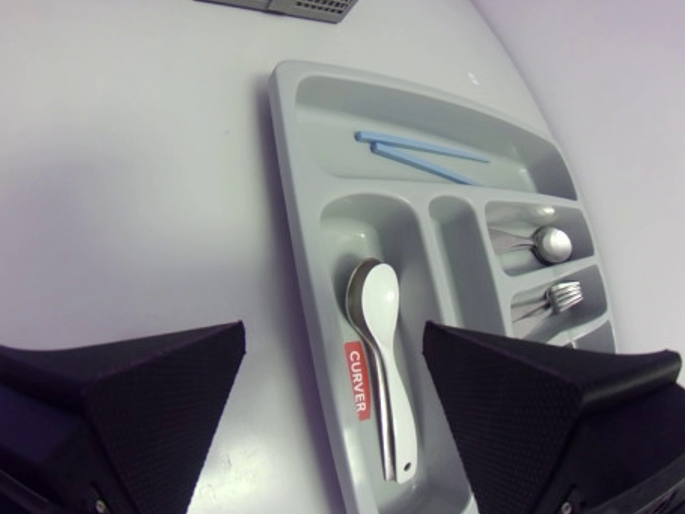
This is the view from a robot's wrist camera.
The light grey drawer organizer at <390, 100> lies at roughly 22.0 centimeters from the camera.
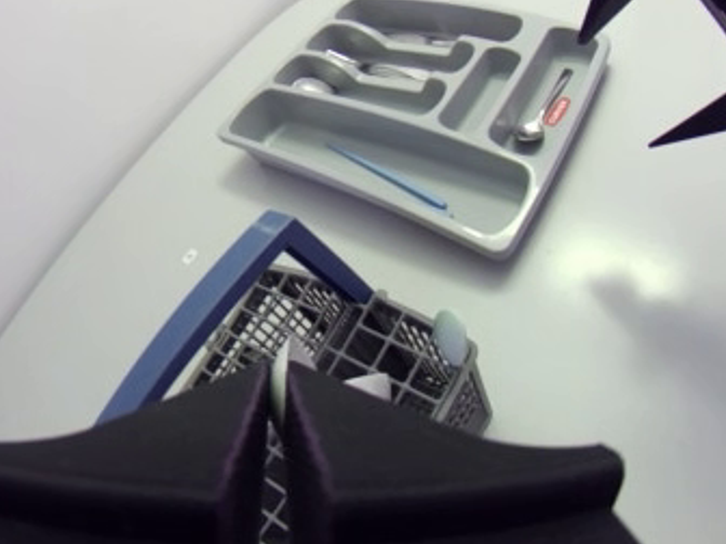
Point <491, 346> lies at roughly 35.1 centimeters from the camera.
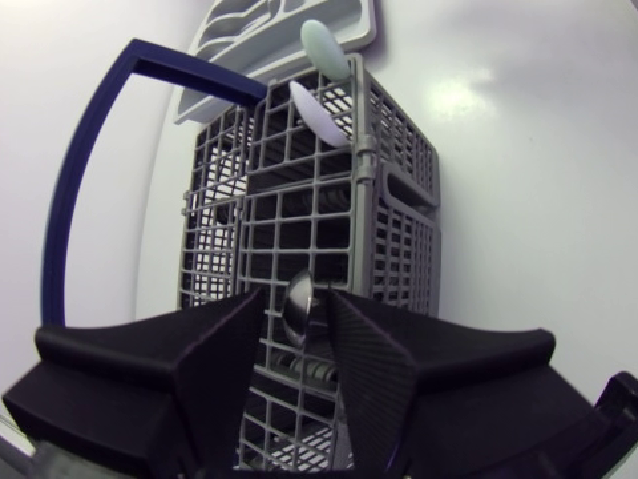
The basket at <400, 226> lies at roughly 14.4 centimeters from the camera.
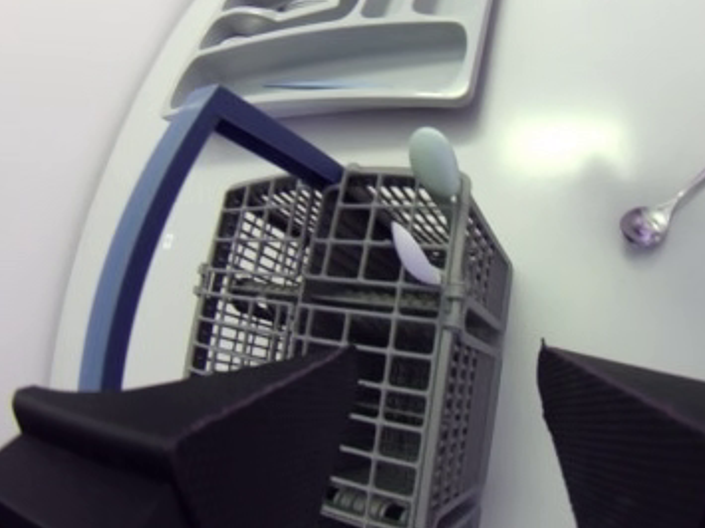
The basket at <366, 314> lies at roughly 19.1 centimeters from the camera.
